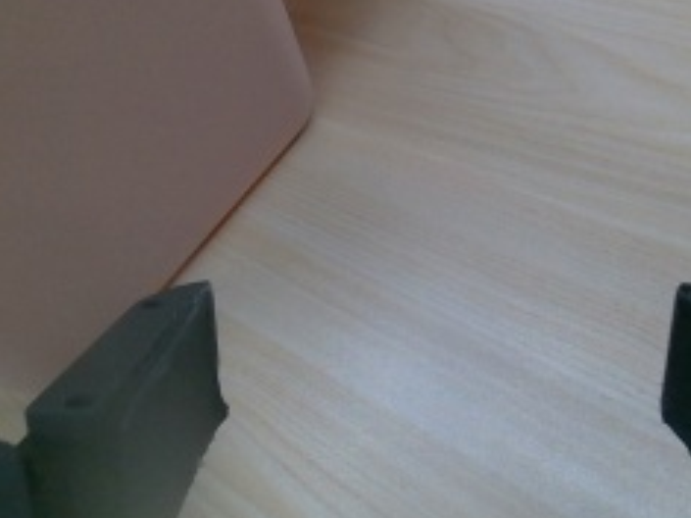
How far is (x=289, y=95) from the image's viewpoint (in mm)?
233

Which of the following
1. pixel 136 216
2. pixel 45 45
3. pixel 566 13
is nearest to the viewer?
pixel 45 45

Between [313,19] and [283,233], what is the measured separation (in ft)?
0.39

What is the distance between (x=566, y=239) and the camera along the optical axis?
19.5cm

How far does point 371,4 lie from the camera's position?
0.28m

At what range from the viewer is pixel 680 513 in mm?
147

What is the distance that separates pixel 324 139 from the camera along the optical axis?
248 millimetres

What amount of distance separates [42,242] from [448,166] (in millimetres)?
130

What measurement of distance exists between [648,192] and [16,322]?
19.0 centimetres

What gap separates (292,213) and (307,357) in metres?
0.06

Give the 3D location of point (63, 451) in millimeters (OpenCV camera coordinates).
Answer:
(-29, 20, 66)

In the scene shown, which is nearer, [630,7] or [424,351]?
[424,351]

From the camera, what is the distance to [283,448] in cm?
18.5

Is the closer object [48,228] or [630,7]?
[48,228]

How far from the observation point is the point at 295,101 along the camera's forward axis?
23.7cm

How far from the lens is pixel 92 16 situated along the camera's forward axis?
163 millimetres

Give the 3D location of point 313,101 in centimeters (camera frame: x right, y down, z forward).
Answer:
(-1.2, -6.1, 25.1)

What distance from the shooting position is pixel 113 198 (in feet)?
0.62

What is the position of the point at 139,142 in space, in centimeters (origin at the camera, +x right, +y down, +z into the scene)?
(-5.9, -3.4, 19.0)

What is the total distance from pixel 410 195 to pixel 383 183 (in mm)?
12

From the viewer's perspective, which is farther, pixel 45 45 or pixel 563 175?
pixel 563 175

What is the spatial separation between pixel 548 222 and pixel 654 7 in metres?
0.11

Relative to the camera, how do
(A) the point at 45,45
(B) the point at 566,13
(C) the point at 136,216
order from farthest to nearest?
(B) the point at 566,13 > (C) the point at 136,216 > (A) the point at 45,45
